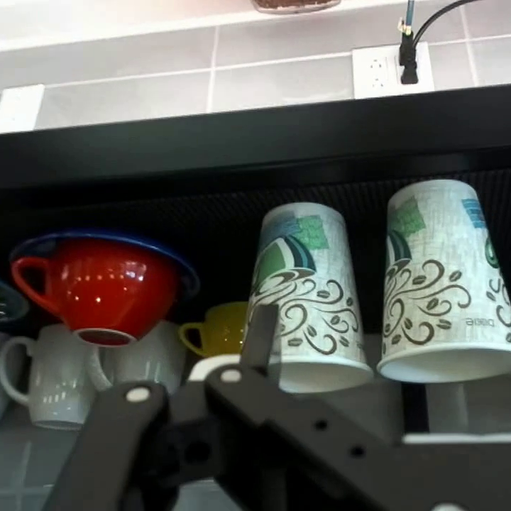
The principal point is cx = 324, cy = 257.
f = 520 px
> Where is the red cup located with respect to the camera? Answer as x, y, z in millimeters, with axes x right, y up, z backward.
[-147, -19, -368]
